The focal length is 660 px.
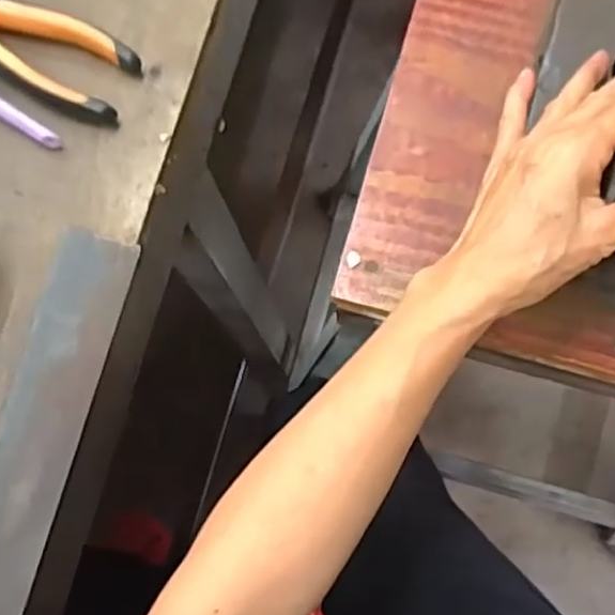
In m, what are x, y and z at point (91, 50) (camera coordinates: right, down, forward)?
(-0.131, -0.152, 0.474)

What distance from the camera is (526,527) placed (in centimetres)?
98.8

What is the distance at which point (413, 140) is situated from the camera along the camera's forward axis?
0.49 meters

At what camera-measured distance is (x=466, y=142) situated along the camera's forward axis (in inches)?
18.90

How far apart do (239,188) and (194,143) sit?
741 millimetres

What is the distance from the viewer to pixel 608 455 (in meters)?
0.99

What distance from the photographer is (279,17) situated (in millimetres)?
1204

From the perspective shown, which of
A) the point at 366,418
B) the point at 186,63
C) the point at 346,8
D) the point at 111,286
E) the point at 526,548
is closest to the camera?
the point at 366,418

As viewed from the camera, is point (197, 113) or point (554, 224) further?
point (197, 113)

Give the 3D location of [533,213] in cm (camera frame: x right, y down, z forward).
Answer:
(11.0, -4.2, 32.3)

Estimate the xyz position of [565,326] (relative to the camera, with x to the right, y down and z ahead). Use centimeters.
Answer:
(17.5, 1.5, 43.5)

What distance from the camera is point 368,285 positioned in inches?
18.02

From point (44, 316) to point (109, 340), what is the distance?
1.62 inches

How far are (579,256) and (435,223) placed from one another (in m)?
0.15

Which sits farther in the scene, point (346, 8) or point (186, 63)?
point (346, 8)

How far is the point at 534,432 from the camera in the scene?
104.6cm

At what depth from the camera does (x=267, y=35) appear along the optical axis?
1.20 meters

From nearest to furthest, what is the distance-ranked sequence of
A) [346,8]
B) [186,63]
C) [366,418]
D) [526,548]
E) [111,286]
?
1. [366,418]
2. [111,286]
3. [186,63]
4. [526,548]
5. [346,8]

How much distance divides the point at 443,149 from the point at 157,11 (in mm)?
203

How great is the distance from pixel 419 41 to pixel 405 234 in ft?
0.47

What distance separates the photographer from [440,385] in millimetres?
331

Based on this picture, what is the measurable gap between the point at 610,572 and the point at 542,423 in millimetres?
263
